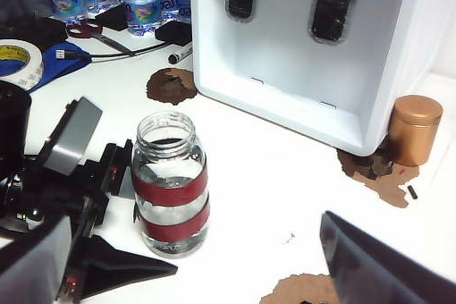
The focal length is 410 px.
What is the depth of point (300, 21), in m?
0.47
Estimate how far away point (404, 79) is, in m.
0.46
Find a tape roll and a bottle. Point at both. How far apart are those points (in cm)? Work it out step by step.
Tape roll: pixel (2, 63), depth ≈ 64.6 cm
Bottle: pixel (170, 188), depth ≈ 32.0 cm
Difference in the image plane ≈ 31.2 cm
Depth difference = 64.6 - 32.0 = 32.6 cm
Distance = sqrt(difference in the image plane^2 + depth difference^2) = sqrt(31.2^2 + 32.6^2) = 45.1 cm
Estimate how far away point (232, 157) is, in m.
0.49
